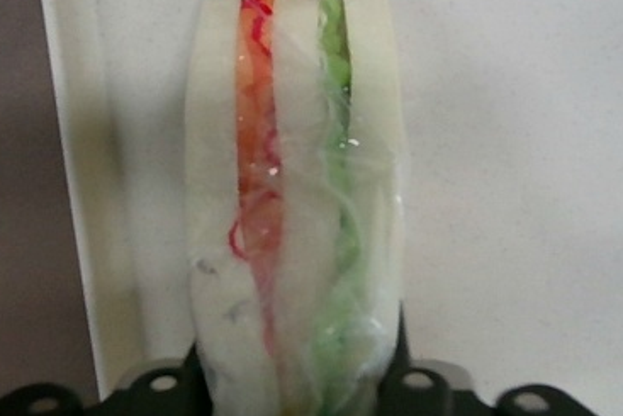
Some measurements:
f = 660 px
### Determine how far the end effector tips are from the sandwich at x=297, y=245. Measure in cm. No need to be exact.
5 cm.

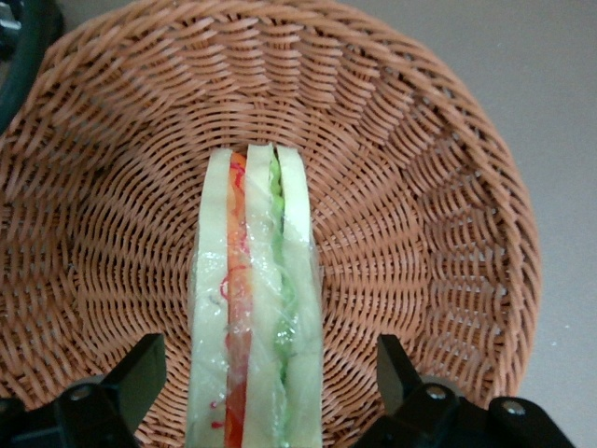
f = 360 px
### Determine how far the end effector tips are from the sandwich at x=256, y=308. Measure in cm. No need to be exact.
4 cm.

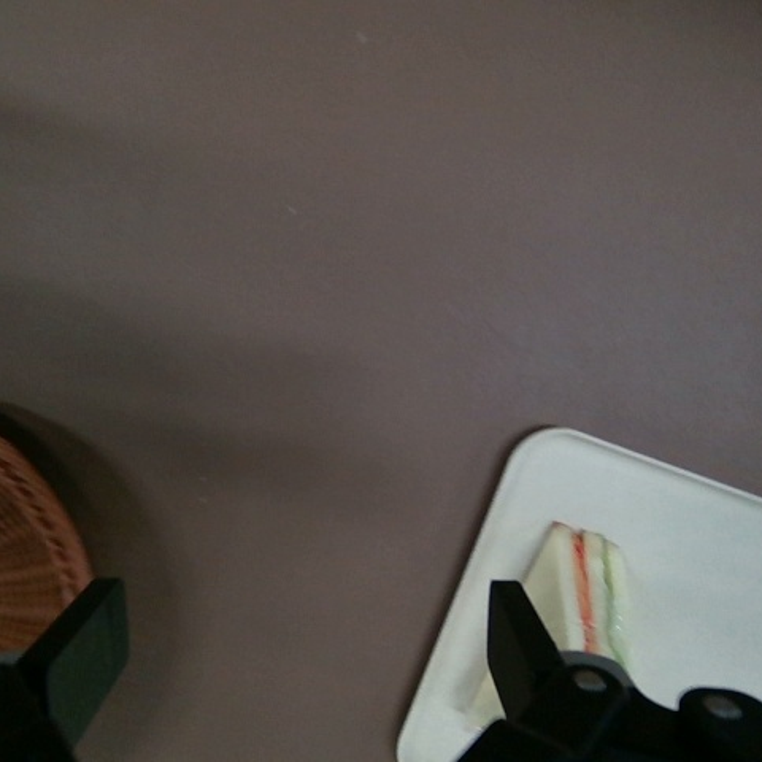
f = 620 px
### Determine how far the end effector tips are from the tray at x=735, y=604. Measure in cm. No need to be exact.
36 cm.

